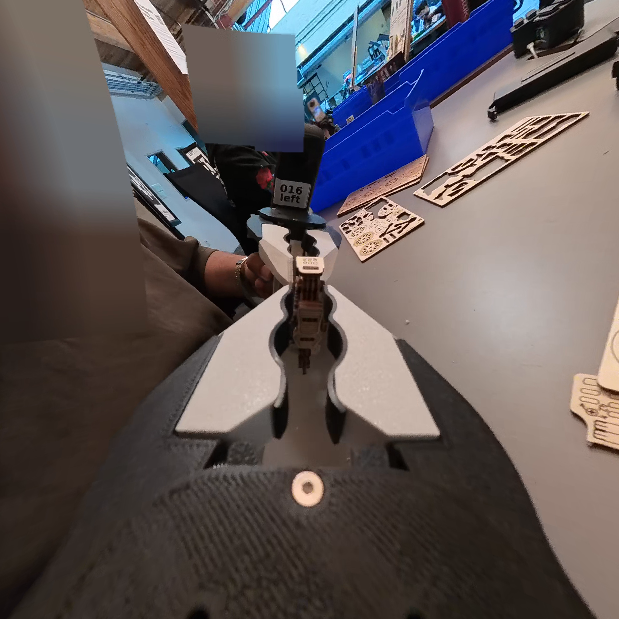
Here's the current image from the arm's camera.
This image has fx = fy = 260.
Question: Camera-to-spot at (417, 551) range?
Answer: 42 millimetres.

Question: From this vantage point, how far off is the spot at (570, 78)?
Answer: It's 360 millimetres away.

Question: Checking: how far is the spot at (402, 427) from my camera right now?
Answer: Looks like 65 millimetres.

